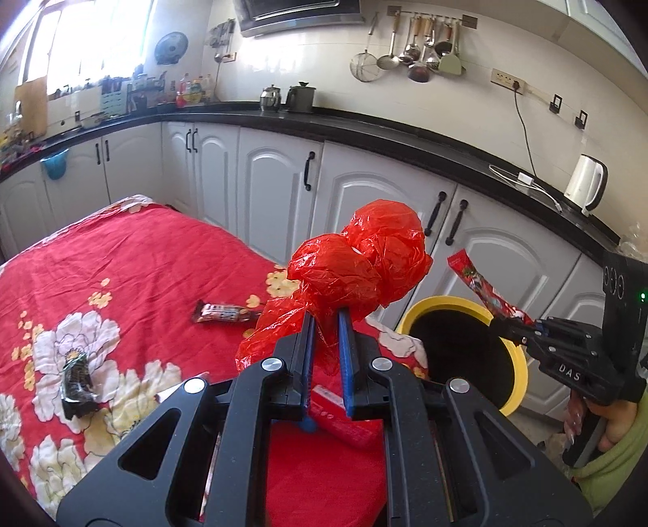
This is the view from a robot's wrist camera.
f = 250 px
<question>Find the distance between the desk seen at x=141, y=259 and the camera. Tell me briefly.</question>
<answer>From where the picture was taken, the desk seen at x=141, y=259 is about 31.5 centimetres away.</answer>
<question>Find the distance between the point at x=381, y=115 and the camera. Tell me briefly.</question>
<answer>From where the picture was taken, the point at x=381, y=115 is about 103.5 centimetres away.</answer>
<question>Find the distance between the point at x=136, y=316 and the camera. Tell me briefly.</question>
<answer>From where the picture was taken, the point at x=136, y=316 is about 23.2 centimetres away.</answer>
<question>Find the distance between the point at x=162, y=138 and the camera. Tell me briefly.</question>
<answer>From where the picture was taken, the point at x=162, y=138 is about 118.7 centimetres away.</answer>
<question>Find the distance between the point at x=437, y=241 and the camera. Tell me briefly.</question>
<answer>From where the picture was taken, the point at x=437, y=241 is about 60.5 centimetres away.</answer>
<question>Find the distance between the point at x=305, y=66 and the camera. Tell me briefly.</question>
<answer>From where the picture was taken, the point at x=305, y=66 is about 109.7 centimetres away.</answer>
